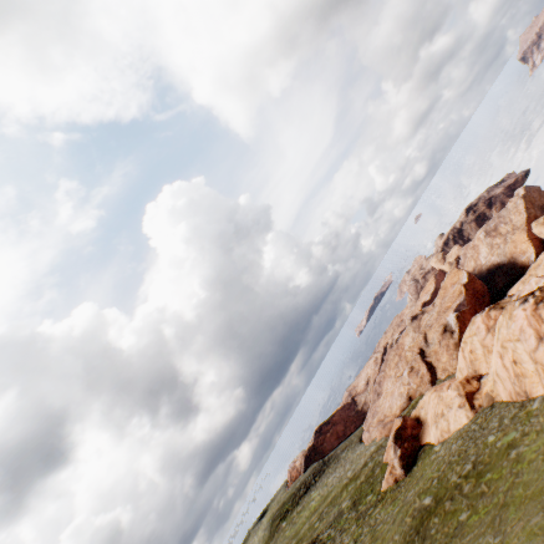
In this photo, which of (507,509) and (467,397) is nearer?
(507,509)

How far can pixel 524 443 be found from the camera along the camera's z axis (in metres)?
27.8

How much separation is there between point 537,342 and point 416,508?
16.6m

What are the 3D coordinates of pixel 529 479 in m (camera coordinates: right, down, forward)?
(15.15, 11.92, 23.25)

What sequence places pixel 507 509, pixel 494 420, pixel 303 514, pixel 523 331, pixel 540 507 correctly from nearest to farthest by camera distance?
1. pixel 540 507
2. pixel 507 509
3. pixel 523 331
4. pixel 494 420
5. pixel 303 514

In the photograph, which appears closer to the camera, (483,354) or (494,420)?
(494,420)

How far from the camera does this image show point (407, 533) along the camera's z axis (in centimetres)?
3189

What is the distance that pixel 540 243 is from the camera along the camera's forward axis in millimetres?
70697

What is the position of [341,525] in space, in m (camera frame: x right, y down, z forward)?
(8.42, 28.17, 48.39)

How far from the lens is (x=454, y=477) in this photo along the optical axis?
32.7 meters

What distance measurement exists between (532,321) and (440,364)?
3741 centimetres

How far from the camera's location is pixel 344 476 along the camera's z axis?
2656 inches

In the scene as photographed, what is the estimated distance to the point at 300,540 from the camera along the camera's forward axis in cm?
5796

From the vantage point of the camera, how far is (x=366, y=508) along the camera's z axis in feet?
154

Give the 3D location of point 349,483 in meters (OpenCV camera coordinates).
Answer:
(11.67, 29.67, 60.35)

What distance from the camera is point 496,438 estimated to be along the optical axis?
105 ft

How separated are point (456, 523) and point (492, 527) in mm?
4872

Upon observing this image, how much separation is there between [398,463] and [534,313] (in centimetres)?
2513

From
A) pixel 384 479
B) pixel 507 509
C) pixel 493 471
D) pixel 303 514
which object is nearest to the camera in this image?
pixel 507 509

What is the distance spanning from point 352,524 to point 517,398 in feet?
77.0

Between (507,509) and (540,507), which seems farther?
(507,509)

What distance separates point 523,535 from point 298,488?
231ft

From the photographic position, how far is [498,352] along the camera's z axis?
116ft
